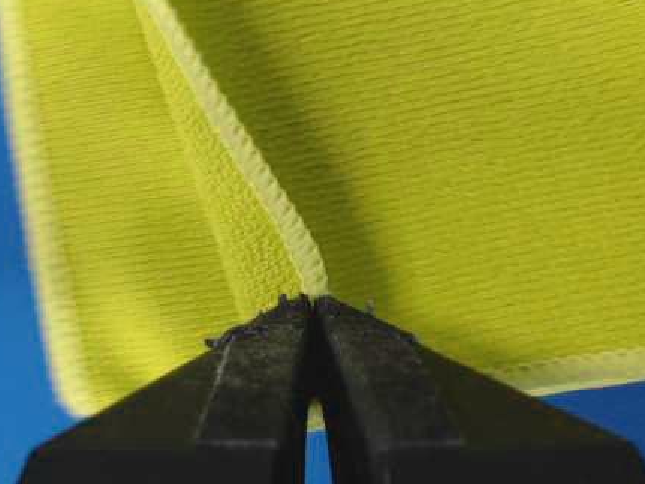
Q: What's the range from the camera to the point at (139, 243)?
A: Approximately 19.2 cm
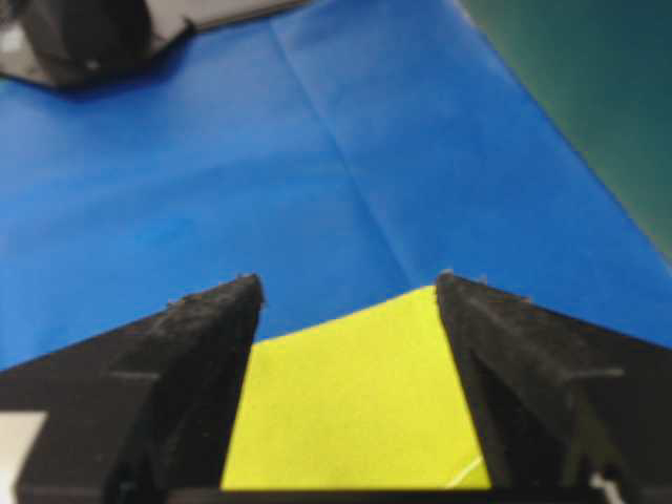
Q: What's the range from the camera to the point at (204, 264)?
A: Approximately 49.0 cm
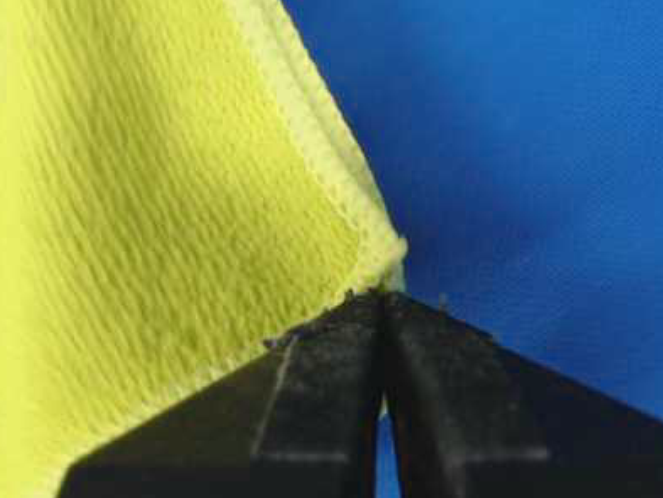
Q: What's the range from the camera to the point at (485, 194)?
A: Approximately 20.1 cm
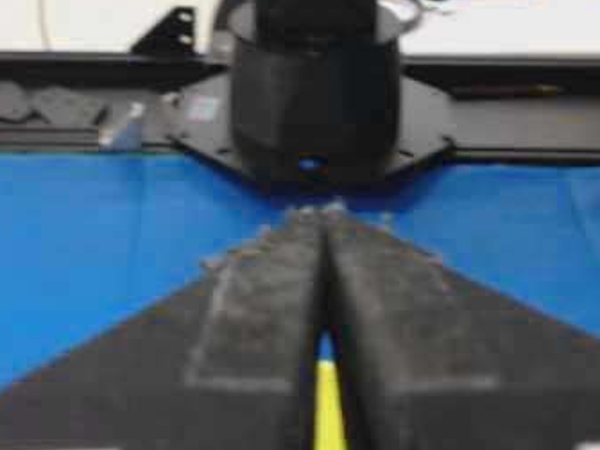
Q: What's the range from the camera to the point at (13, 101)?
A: Approximately 86.2 cm
